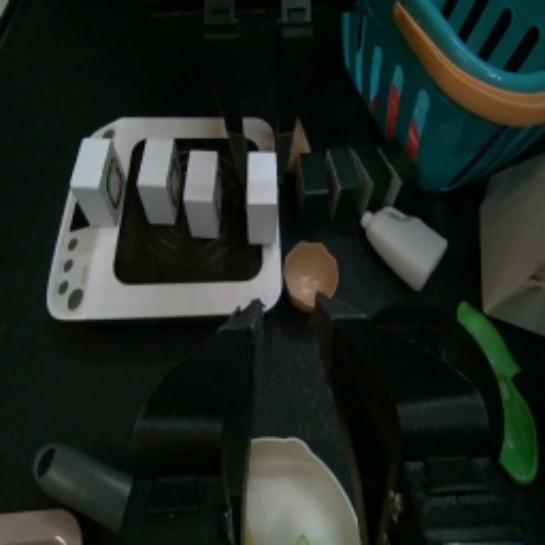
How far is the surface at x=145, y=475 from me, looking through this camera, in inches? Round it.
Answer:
3 in
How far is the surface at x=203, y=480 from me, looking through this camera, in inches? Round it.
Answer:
3 in
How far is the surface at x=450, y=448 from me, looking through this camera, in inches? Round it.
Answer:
3 in
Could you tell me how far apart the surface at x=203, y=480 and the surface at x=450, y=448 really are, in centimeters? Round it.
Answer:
5 cm
